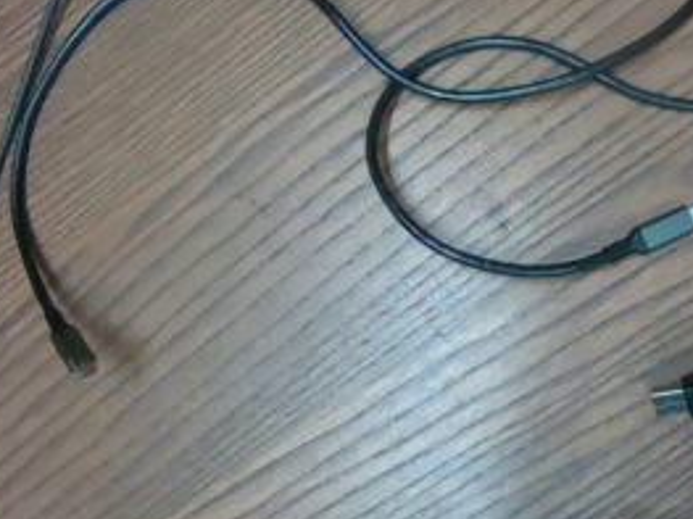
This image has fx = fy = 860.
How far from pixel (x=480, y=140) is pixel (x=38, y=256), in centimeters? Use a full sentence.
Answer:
The distance from pixel (x=38, y=256) to pixel (x=480, y=140) is 20.1 centimeters.
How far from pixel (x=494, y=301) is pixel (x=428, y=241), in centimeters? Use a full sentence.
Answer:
The distance from pixel (x=428, y=241) to pixel (x=494, y=301) is 3.6 centimeters.
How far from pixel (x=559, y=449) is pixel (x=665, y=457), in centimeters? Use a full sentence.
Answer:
The distance from pixel (x=665, y=457) to pixel (x=559, y=449) is 4.0 centimeters.
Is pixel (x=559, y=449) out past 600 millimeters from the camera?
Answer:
no
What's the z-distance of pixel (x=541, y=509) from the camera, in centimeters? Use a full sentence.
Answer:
The z-distance from the camera to pixel (x=541, y=509) is 32.5 centimeters.
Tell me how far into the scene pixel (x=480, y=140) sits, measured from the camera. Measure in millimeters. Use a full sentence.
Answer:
In this image, the depth of pixel (x=480, y=140) is roughly 343 millimeters.
